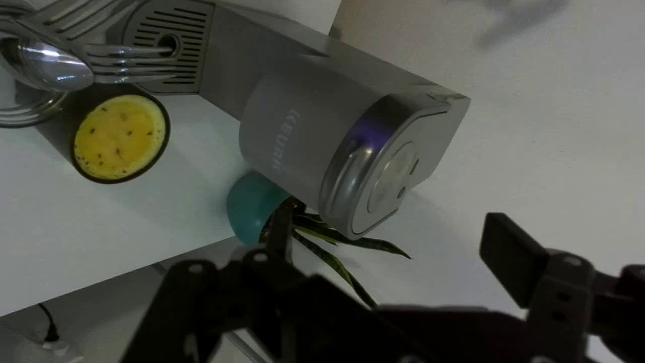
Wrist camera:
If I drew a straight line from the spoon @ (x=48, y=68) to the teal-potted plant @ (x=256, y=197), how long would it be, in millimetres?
439 millimetres

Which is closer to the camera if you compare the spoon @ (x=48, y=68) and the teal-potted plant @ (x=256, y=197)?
The spoon

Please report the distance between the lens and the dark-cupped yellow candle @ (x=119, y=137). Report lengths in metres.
0.328 metres

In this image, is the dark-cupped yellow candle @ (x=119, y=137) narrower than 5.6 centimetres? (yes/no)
No

